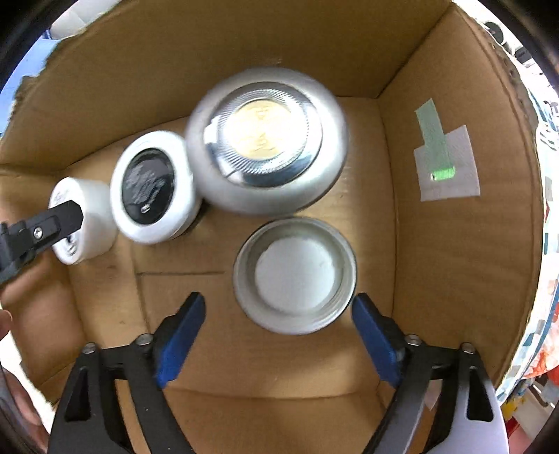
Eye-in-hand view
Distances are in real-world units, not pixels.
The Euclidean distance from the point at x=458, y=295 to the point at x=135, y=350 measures 0.141 m.
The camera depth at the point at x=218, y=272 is 0.129 m.
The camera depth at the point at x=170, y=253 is 0.130 m.
